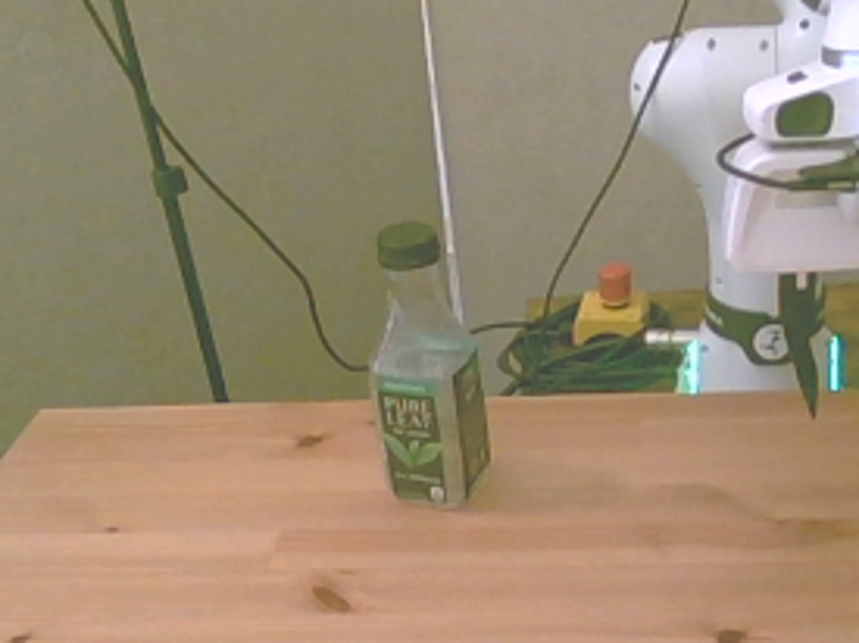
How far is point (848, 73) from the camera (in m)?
0.647
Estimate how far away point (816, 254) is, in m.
0.703
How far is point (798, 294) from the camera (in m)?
0.721
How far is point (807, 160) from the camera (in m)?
0.669
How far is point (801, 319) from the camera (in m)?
0.729
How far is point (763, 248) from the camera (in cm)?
70.1
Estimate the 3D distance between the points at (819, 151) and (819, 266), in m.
0.070
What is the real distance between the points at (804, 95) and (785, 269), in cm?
10.0
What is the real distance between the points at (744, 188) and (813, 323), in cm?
9.8
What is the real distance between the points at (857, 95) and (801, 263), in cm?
10.2
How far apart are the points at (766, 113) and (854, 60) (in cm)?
5.2
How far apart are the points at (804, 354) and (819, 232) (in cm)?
7.8
